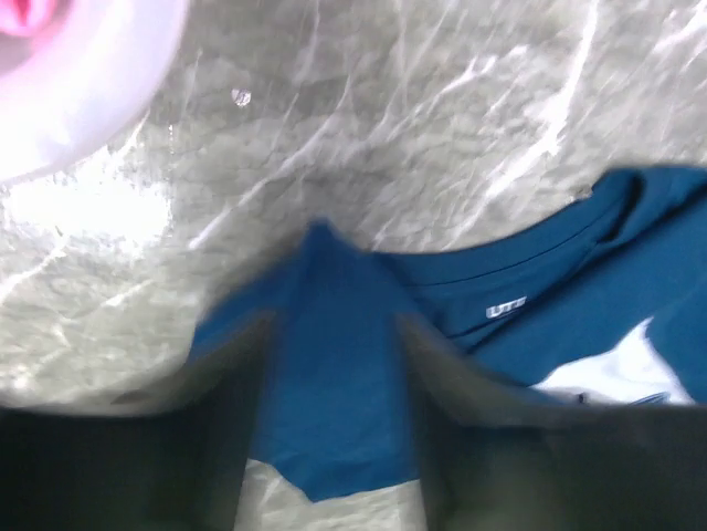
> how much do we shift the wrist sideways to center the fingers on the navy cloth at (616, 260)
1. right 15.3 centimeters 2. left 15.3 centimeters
1
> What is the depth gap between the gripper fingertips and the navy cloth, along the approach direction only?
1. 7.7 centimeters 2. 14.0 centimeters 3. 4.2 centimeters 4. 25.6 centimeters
1
